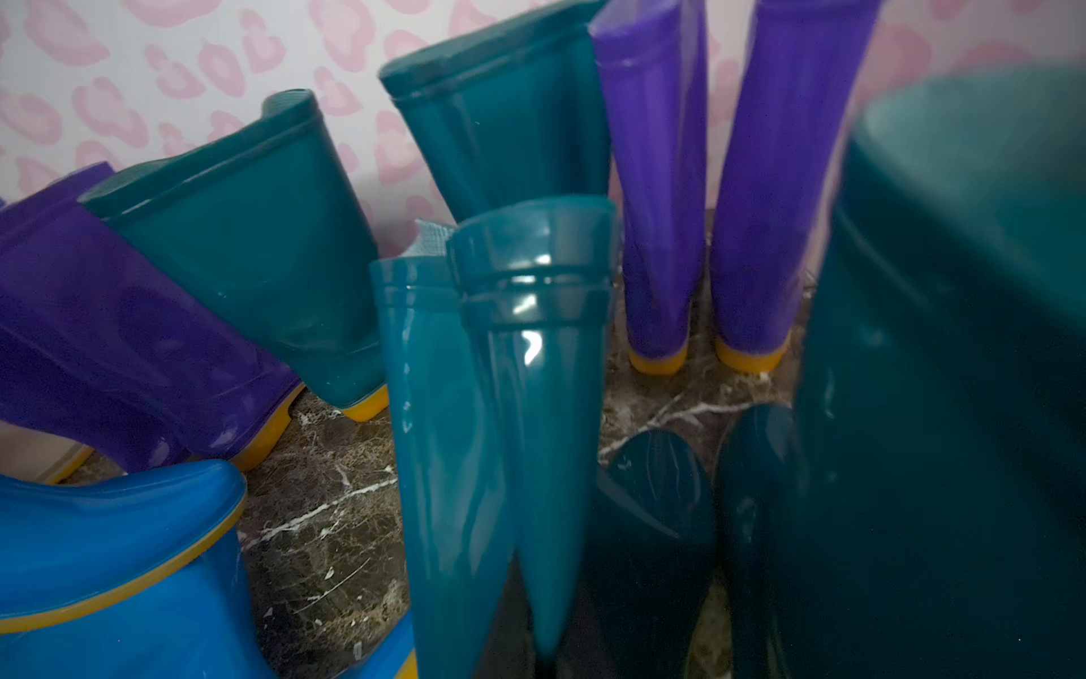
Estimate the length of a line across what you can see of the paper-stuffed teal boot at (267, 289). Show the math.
Real size: about 22.5 cm
Edges: (197, 148), (321, 397)
Size in the image = sqrt((321 - 197)^2 + (397 - 148)^2) = 278 px
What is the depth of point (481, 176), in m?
0.261
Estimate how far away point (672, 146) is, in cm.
22.3
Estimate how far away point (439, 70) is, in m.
0.225
